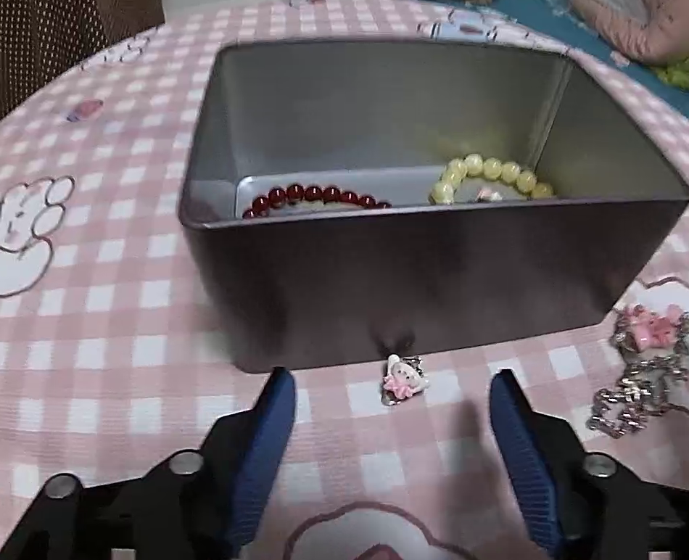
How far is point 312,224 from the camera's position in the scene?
0.091 meters

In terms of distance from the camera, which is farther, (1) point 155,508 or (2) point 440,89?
(2) point 440,89

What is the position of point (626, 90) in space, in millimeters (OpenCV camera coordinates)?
(223, -153, 281)

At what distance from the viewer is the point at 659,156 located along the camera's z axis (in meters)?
0.114

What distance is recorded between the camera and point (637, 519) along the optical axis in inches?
2.16

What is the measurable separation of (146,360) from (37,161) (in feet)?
0.528

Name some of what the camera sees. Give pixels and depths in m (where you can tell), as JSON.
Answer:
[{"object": "small pink-and-white charm", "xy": [402, 379], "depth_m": 0.135}, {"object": "red bead bracelet", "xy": [316, 194]}, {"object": "metal tin", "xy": [427, 292], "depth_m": 0.117}, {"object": "pale yellow bead bracelet", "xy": [489, 176]}, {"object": "pink bow", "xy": [654, 327], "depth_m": 0.145}]

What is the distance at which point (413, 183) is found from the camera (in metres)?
0.195

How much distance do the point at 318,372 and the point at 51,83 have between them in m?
0.310

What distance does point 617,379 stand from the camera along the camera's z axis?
5.46 inches

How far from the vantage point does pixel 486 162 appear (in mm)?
195

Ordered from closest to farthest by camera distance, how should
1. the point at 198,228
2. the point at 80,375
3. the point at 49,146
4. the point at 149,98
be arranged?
the point at 198,228 → the point at 80,375 → the point at 49,146 → the point at 149,98

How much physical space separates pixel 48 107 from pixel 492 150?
11.40 inches

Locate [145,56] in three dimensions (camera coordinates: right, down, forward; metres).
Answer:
(-0.154, -0.164, 0.280)

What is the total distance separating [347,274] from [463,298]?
3.7cm

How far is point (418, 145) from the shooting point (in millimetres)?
190

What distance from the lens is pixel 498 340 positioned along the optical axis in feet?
0.483

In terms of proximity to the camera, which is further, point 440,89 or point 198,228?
point 440,89
